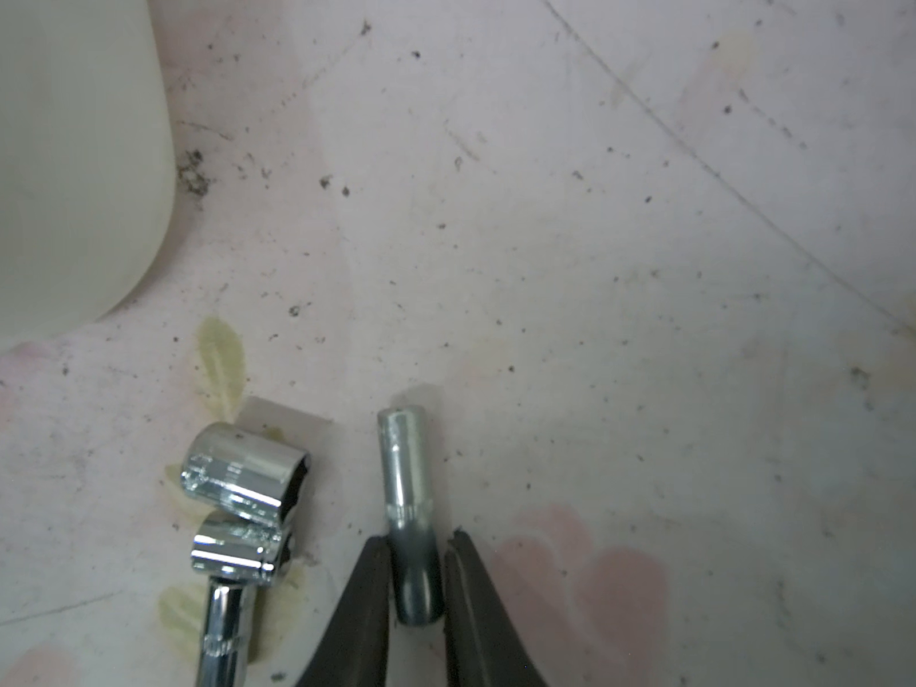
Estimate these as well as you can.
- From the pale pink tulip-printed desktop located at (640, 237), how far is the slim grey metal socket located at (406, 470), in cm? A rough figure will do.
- That's roughly 8 cm.
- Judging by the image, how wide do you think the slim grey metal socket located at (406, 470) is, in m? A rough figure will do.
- About 0.01 m.
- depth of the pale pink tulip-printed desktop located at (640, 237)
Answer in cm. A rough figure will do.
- I'd say 10 cm.
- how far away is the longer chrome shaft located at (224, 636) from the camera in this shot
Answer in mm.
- The depth is 92 mm.
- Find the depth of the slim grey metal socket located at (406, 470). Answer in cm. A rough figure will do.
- Maybe 9 cm.
